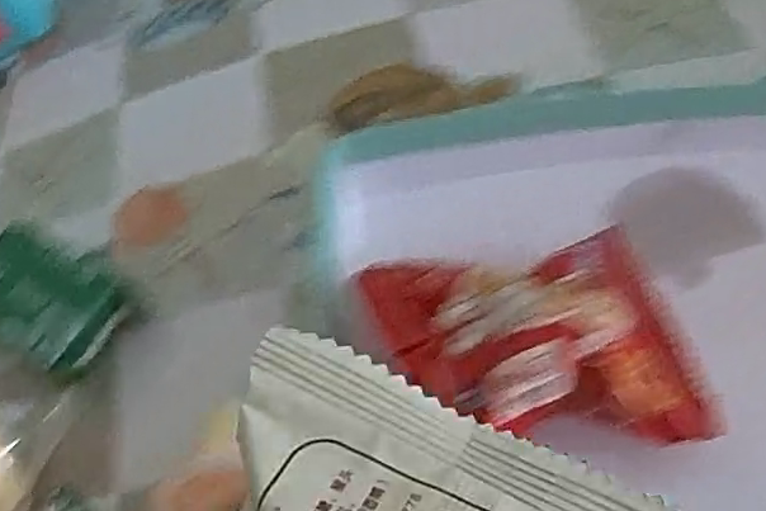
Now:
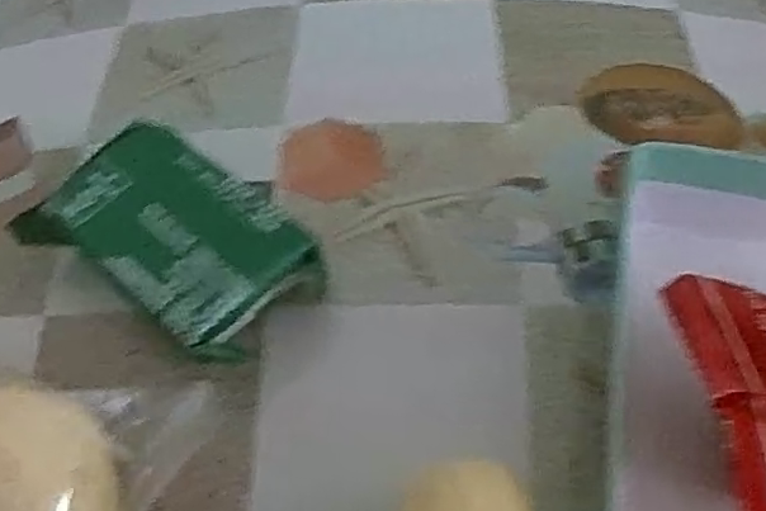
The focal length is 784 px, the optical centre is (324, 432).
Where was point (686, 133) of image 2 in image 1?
[408, 115]
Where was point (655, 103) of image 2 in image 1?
[388, 98]
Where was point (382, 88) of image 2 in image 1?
[180, 152]
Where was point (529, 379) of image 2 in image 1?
hidden
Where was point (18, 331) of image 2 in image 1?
out of view
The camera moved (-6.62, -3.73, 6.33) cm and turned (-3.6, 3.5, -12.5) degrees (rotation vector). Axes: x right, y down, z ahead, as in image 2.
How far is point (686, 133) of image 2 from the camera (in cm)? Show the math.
Match in image 1: (408, 115)
Lens distortion: too large to triangulate
Depth ≈ 20.7 cm
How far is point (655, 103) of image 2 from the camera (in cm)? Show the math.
Match in image 1: (388, 98)
Lens distortion: too large to triangulate
Depth ≈ 21.2 cm
